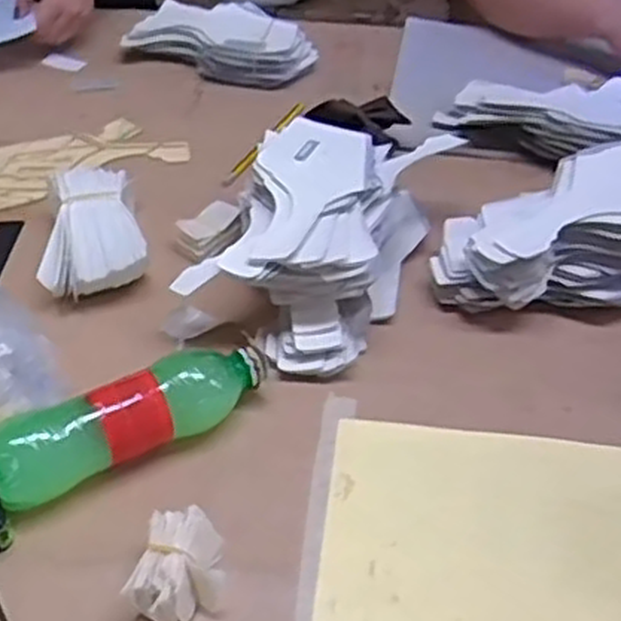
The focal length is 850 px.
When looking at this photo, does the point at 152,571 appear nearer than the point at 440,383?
Yes

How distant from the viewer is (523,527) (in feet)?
1.83

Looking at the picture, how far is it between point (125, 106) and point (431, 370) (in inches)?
19.85

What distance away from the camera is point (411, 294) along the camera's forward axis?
73.2 centimetres

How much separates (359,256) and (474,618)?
263mm

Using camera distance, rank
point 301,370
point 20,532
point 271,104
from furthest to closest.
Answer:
point 271,104 > point 301,370 > point 20,532

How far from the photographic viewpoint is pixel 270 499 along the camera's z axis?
22.77 inches

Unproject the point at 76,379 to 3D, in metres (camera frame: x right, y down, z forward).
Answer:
(-0.175, 0.051, 0.626)

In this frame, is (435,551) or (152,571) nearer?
(152,571)

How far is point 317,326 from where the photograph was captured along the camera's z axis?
25.62 inches

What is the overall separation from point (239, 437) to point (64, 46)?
653mm

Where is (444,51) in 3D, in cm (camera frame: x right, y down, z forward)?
(16.3, -31.6, 111.2)

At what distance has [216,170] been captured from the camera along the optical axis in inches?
34.39

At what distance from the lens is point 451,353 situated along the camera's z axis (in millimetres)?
675

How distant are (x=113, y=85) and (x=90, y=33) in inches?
4.56

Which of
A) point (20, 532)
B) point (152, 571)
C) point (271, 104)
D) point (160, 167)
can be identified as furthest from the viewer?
point (271, 104)

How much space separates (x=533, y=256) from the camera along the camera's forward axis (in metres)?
0.66

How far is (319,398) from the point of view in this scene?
64.8 cm

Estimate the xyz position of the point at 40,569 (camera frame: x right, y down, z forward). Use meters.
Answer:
(-0.169, 0.162, 0.510)

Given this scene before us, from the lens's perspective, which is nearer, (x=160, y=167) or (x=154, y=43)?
(x=160, y=167)

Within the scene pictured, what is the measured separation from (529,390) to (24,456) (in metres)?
0.37

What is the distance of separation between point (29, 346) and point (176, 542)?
0.655 feet

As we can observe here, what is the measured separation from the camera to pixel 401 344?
0.69 metres
